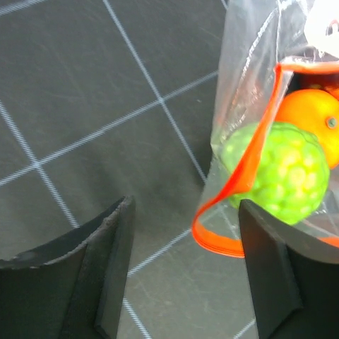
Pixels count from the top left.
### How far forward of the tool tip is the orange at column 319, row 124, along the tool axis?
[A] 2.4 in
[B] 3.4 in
B

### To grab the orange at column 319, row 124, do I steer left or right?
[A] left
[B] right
B

